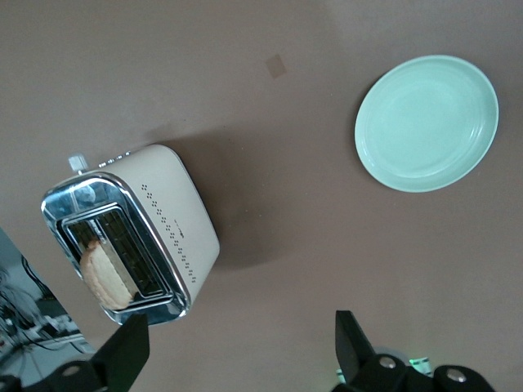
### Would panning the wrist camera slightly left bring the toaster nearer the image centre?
Yes

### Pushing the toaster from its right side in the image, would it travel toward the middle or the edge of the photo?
The edge

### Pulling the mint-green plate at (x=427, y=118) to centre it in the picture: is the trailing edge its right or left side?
Right

